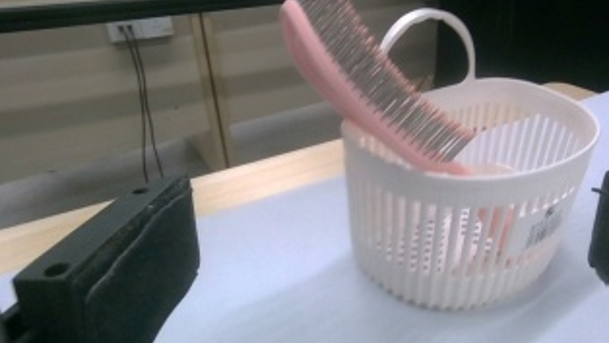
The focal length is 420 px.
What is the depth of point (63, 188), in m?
1.569
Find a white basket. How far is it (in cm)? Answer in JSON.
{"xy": [454, 235], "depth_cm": 22.0}
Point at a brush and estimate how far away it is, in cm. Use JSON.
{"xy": [344, 62], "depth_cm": 18.4}
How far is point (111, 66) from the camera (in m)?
1.207
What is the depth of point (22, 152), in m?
1.180
